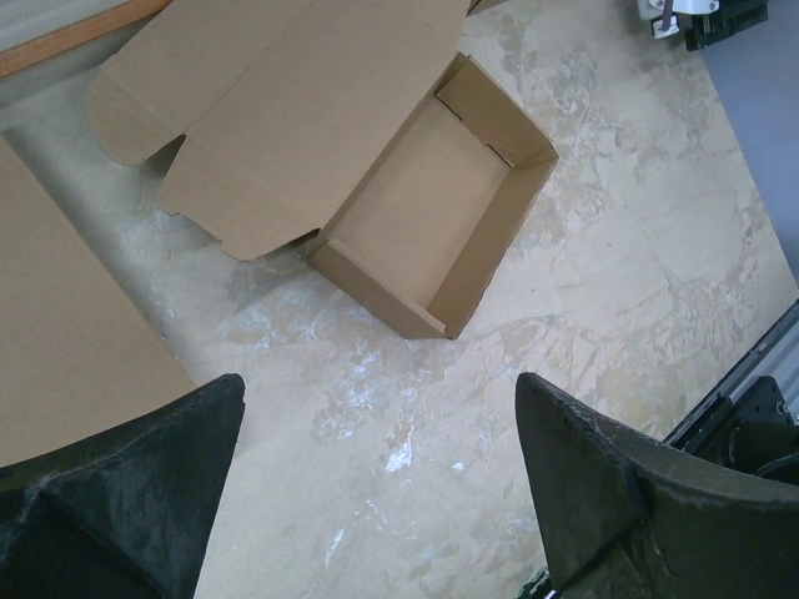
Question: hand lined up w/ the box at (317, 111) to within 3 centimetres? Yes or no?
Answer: No.

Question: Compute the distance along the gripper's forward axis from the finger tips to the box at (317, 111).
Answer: Approximately 20 centimetres.

